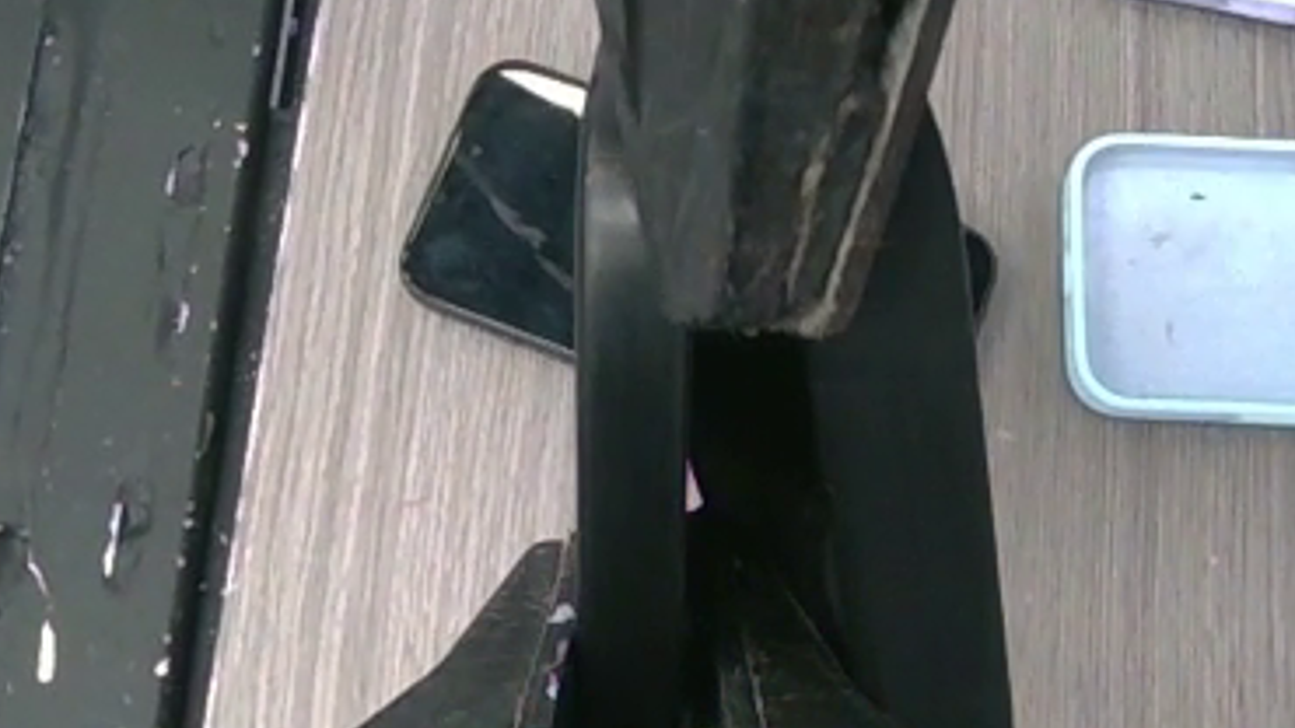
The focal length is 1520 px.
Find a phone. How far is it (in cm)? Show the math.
Position in the image: (491, 250)
Opposite edges: (486, 330), (498, 68)
Size in pixels = sqrt((498 - 486)**2 + (330 - 68)**2) = 262 px
True size ~ 7.2 cm
Distance = focal length * true size / size in pixels = 1520 * 7.2 / 262 = 41.8 cm
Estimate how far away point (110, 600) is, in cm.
38.4
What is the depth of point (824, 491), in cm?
11.7
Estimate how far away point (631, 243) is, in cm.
11.3
